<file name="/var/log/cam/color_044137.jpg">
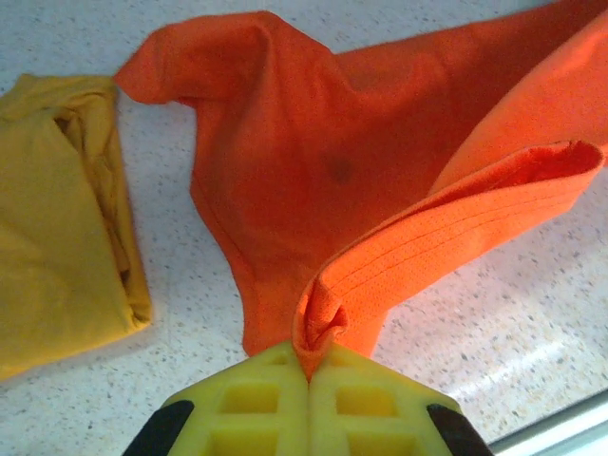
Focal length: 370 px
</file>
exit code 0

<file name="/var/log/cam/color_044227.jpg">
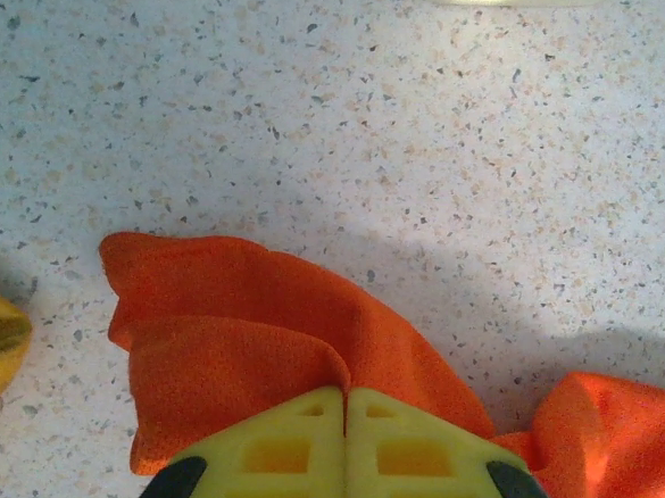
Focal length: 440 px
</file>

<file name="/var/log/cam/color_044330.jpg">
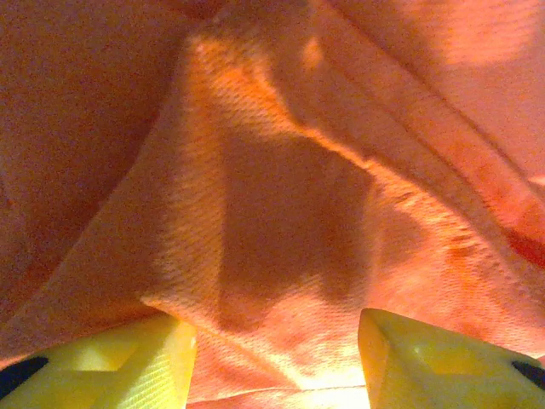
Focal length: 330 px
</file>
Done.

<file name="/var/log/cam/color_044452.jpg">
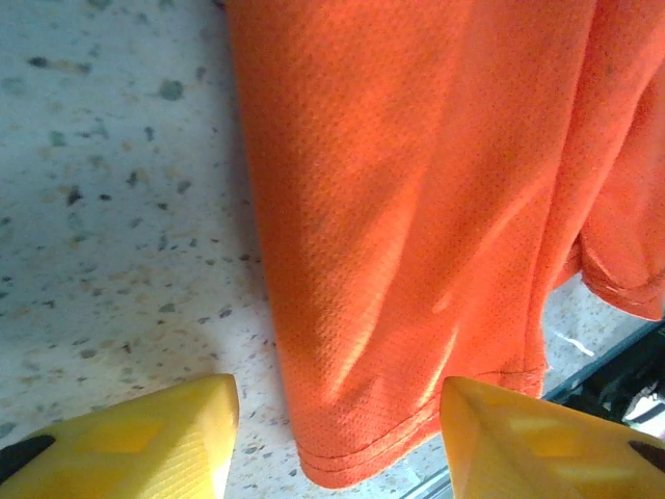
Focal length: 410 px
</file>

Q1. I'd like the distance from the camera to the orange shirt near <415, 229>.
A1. About 3.7 inches.

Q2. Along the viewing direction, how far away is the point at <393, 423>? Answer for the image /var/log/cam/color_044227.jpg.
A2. About 2.9 inches.

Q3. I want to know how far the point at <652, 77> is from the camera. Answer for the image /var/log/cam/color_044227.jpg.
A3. About 7.9 inches.

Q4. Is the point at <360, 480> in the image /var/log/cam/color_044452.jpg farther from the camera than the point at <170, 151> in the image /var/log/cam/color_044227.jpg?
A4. No.

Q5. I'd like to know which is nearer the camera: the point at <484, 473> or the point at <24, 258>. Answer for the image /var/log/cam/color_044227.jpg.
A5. The point at <484, 473>.

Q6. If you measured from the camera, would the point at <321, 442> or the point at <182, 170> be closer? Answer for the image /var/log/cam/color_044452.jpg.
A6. The point at <182, 170>.

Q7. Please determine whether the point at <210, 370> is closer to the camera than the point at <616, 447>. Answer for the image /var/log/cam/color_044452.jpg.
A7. No.

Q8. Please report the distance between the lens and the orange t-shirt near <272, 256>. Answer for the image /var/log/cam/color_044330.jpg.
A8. About 3.6 inches.

